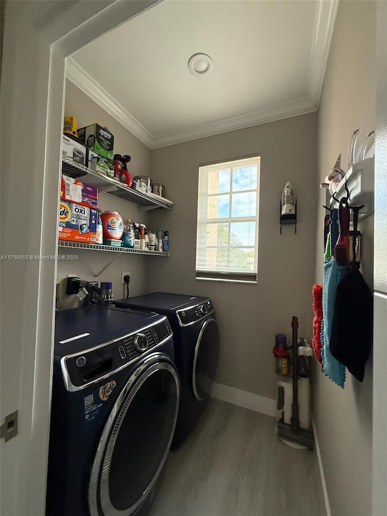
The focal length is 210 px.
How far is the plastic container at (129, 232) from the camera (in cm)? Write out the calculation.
Edges: (129, 219), (127, 247)
Real size ~ 22.5 cm
Apparent size = sqrt((129 - 127)**2 + (247 - 219)**2) = 28 px
Distance from the camera = focal length * real size / apparent size = 210 * 22.5 / 28 = 168.8 cm
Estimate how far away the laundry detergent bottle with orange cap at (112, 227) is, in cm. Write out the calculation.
Edges: (112, 211), (112, 239)
Real size ~ 20.4 cm
Apparent size = 239 - 211 = 28 px
Distance from the camera = focal length * real size / apparent size = 210 * 20.4 / 28 = 153.0 cm
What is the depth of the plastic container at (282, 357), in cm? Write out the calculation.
Edges: (278, 333), (284, 376)
Real size ~ 32.8 cm
Apparent size = sqrt((284 - 278)**2 + (376 - 333)**2) = 43 px
Distance from the camera = focal length * real size / apparent size = 210 * 32.8 / 43 = 160.2 cm
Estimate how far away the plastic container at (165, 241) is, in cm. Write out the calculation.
Edges: (165, 230), (165, 252)
Real size ~ 22.3 cm
Apparent size = 252 - 230 = 22 px
Distance from the camera = focal length * real size / apparent size = 210 * 22.3 / 22 = 212.9 cm
